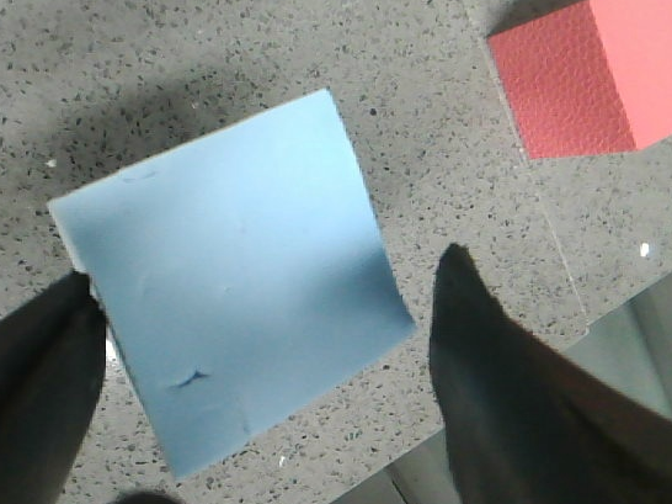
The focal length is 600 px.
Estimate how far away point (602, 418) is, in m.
0.07
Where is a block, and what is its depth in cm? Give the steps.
Pixel: (229, 250)
Edge pixels: (186, 144), (302, 406)
Size in pixels = sqrt((302 - 186)^2 + (406 - 144)^2) = 287 px
Real size ≈ 5.9 cm
Depth = focal length * real size / size in pixels = 600 * 5.9 / 287 = 12.3 cm
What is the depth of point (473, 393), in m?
0.09
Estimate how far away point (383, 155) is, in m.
0.26
